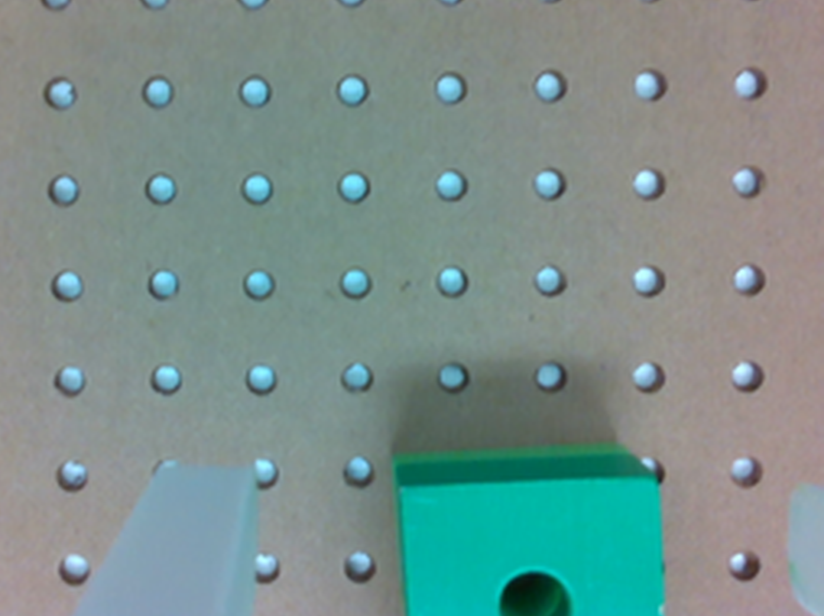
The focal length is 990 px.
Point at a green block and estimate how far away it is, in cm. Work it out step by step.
Pixel: (533, 539)
Opposite edges: (400, 536), (660, 536)
Apparent span = 660 - 400 = 260 px
Physical span ≈ 6.0 cm
Depth = focal length * physical span / apparent span = 990 * 6.0 / 260 = 22.8 cm
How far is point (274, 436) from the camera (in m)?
0.264
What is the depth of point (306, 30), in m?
0.257
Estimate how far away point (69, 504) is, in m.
0.266
